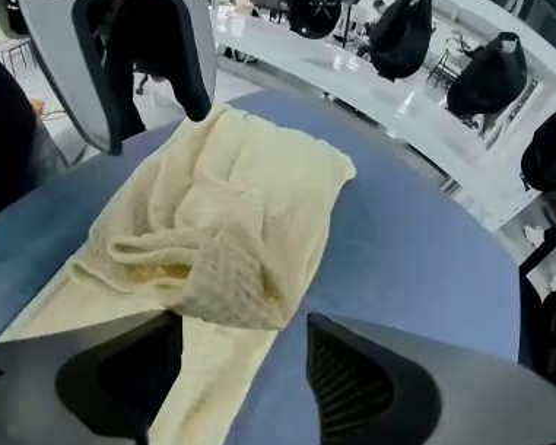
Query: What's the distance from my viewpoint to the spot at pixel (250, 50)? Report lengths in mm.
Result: 738 millimetres
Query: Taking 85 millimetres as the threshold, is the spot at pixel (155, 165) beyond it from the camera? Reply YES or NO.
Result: YES
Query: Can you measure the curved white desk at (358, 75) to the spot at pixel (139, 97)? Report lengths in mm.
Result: 1617 millimetres
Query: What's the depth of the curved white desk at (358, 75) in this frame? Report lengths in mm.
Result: 757 millimetres
